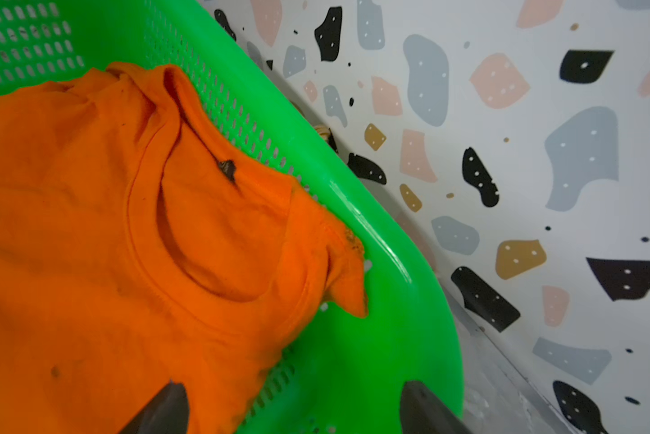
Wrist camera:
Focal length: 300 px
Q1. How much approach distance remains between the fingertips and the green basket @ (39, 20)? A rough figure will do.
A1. ~0.20 meters

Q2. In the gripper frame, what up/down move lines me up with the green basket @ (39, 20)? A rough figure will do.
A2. up 0.11 meters

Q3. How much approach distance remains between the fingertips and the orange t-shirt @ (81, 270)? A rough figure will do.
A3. ~0.09 meters

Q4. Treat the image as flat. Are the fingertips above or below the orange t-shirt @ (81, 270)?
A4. below

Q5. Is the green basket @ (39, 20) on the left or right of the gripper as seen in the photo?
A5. left

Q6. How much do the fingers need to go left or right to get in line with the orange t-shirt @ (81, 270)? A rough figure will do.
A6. left 0.13 meters

